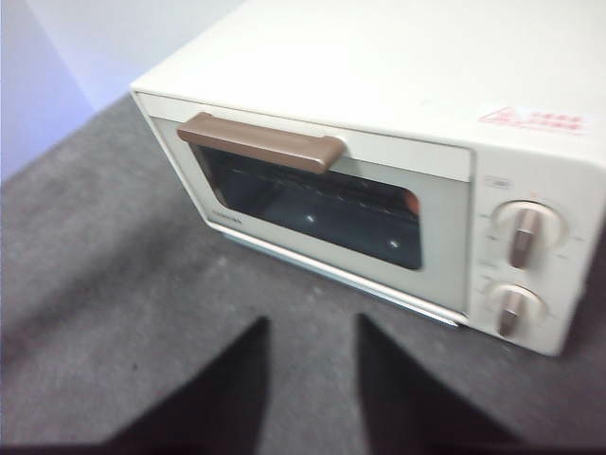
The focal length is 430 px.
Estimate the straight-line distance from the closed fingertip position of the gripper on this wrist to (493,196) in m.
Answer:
0.159

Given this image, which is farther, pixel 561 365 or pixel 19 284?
pixel 19 284

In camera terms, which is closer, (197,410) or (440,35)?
(197,410)

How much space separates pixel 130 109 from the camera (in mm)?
821

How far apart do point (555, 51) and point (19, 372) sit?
0.542m

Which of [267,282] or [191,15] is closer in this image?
[267,282]

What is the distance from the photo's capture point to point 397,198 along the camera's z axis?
29.8cm

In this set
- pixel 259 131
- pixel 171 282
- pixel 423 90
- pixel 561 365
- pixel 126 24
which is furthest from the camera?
pixel 126 24

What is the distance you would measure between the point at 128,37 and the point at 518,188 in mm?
897

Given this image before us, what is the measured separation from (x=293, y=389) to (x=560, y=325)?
20.9cm

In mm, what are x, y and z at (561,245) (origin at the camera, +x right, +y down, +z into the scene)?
(137, 11, 235)

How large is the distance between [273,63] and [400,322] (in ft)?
0.809

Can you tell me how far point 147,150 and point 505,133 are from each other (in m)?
0.608

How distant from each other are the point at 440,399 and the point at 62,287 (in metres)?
0.541

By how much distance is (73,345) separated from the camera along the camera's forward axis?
1.461ft

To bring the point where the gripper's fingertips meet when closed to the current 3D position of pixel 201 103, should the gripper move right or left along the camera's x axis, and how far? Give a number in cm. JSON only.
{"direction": "left", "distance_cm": 8.5}

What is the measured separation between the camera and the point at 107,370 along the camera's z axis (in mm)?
415

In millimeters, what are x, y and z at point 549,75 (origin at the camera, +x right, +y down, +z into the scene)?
(137, -86, 246)

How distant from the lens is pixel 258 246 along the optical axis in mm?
461

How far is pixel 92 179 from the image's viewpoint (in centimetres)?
67.0

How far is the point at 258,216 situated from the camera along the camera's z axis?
1.396ft

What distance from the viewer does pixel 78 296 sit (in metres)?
0.495

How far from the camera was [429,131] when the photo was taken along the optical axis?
0.234 m

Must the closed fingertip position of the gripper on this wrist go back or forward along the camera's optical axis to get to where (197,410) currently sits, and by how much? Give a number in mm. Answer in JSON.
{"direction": "back", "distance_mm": 49}

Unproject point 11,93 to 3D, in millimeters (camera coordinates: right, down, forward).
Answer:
(-619, -275, 884)

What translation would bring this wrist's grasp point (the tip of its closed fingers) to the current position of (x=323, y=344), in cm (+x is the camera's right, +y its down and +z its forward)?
(1.1, 7.7, 26.2)

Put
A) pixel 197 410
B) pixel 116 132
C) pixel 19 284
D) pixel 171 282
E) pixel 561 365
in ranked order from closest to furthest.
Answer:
pixel 197 410, pixel 561 365, pixel 171 282, pixel 19 284, pixel 116 132
